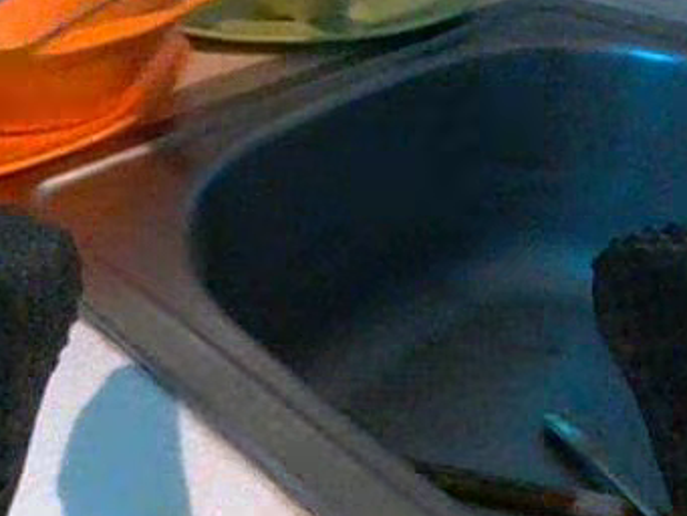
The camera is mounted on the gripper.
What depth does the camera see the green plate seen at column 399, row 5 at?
about 49.0 centimeters
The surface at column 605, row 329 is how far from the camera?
about 10.5 centimeters
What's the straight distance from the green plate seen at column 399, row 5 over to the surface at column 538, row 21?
about 9.3 centimeters
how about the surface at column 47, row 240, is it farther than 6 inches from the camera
no
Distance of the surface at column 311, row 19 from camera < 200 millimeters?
no
